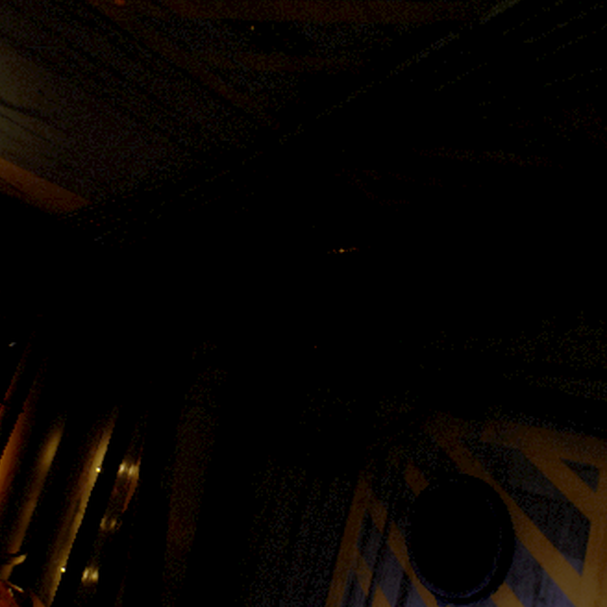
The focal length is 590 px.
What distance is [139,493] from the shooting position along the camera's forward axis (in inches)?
273

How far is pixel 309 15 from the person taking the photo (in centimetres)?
307

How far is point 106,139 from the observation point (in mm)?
5380

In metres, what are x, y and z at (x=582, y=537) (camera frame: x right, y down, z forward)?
(1.66, 1.39, 3.48)

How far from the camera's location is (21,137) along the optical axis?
5.95 m

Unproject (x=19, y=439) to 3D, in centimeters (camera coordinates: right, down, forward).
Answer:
(-383, 184, 804)

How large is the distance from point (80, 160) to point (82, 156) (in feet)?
0.43

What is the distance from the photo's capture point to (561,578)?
3.48m

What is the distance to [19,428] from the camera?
8.07m

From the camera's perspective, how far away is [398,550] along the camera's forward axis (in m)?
4.37

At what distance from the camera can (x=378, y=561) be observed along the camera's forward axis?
4468mm

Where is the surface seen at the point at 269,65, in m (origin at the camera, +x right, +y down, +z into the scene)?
(-0.20, -1.43, 3.59)

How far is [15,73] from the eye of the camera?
464 cm
